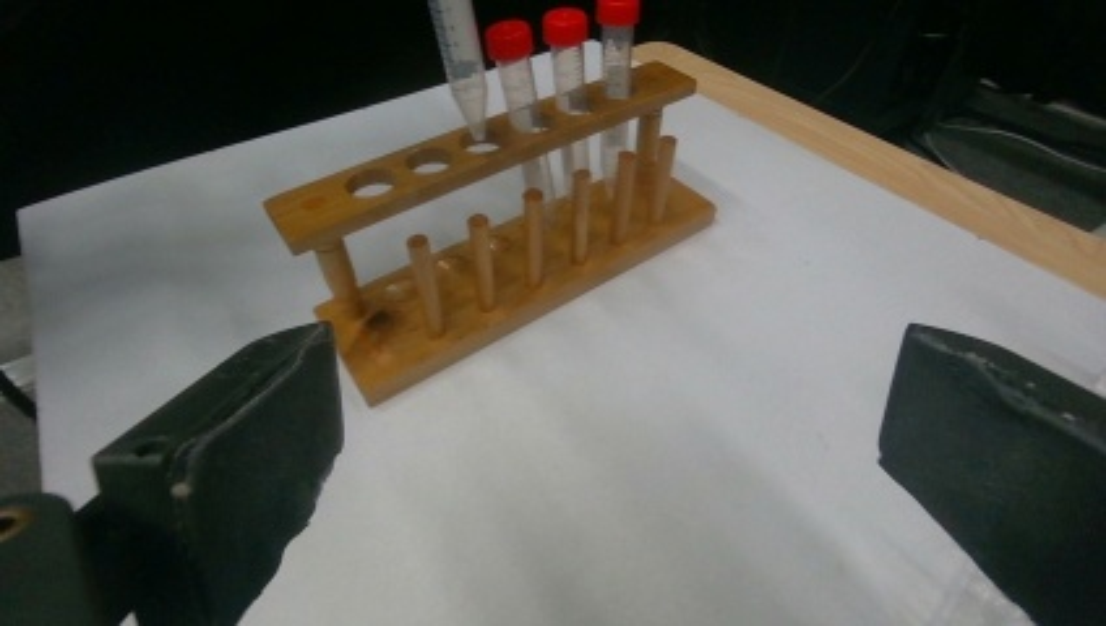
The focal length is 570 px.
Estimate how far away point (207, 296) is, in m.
0.331
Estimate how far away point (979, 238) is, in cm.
35.6
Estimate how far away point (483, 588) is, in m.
0.217
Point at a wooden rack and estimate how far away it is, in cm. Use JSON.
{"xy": [413, 319], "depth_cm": 29.5}
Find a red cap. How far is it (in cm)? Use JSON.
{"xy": [509, 37], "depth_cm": 25.4}
